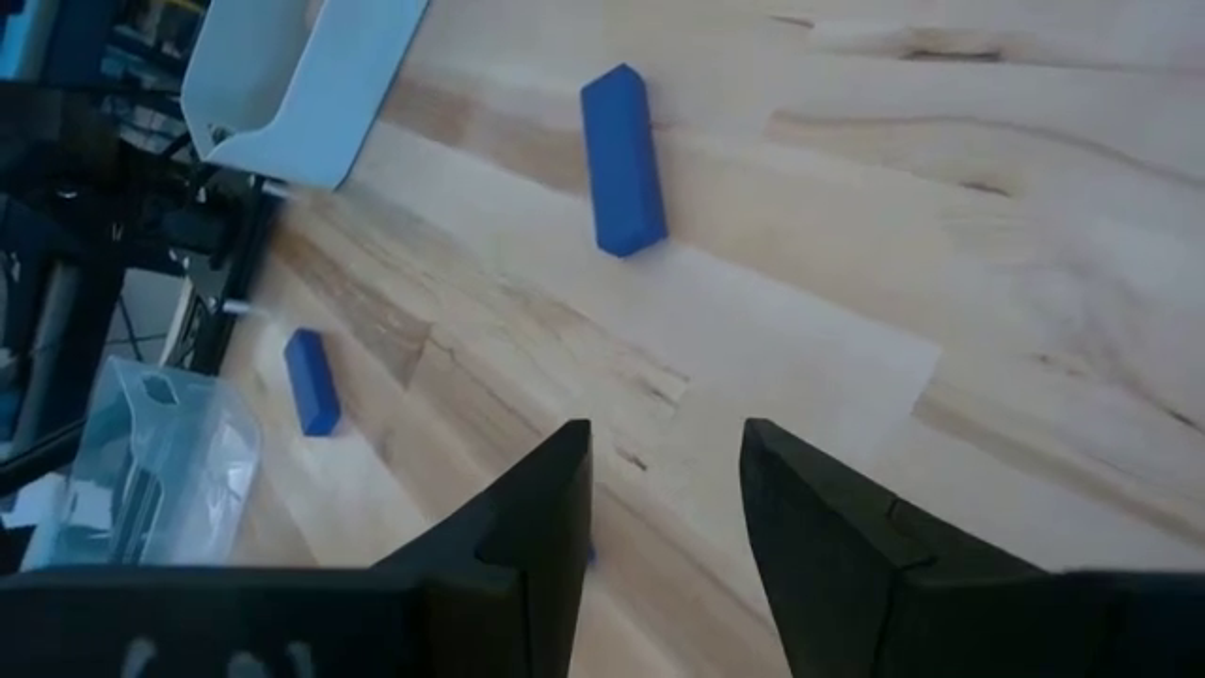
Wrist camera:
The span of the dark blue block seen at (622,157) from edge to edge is 2.8 centimeters.
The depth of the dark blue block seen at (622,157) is 24.1 centimeters.
